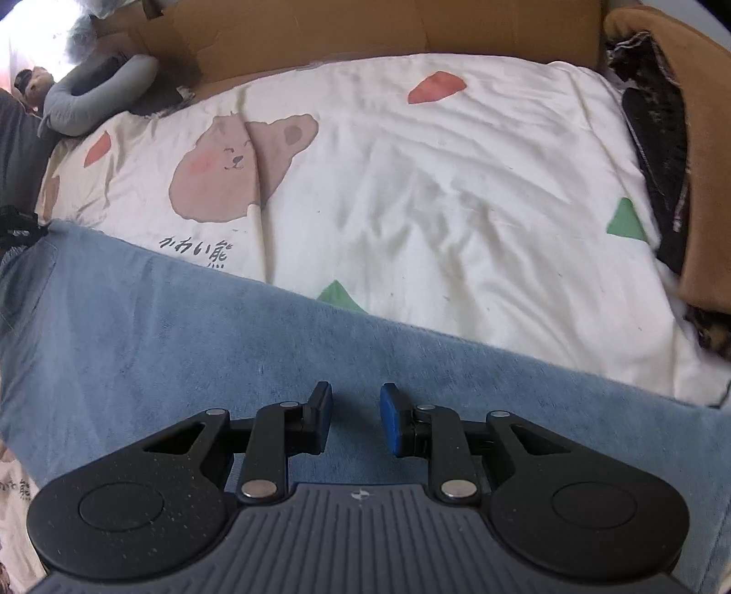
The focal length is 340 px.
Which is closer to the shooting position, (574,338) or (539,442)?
(539,442)

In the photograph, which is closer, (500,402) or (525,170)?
(500,402)

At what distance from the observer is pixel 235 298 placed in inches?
8.67

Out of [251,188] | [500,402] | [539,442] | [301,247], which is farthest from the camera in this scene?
[251,188]

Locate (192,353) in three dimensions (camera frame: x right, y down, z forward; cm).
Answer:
(-11.4, 2.7, 20.8)

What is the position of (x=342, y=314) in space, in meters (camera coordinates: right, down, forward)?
(-0.011, 0.001, 0.194)

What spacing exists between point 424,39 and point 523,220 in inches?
12.87

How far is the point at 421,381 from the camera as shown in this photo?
6.44 inches

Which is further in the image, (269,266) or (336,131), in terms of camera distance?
(336,131)

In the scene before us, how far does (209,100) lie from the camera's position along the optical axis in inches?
17.05

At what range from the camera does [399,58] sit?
35.0cm

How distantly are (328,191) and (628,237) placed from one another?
22.6 centimetres

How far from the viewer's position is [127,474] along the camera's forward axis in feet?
0.169

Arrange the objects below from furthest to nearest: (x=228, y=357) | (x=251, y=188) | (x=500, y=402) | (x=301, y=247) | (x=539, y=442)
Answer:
1. (x=251, y=188)
2. (x=301, y=247)
3. (x=228, y=357)
4. (x=500, y=402)
5. (x=539, y=442)

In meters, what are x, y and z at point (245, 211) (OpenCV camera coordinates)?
(-0.101, -0.088, 0.274)

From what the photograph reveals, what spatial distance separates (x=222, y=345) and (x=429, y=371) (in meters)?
0.129

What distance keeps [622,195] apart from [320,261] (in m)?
0.226

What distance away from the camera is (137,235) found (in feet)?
1.052

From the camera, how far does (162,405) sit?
195 millimetres

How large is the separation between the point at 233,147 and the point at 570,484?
15.75 inches

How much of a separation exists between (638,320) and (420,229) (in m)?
0.150

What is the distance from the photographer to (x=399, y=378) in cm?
16.7

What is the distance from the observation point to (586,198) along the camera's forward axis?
0.193m
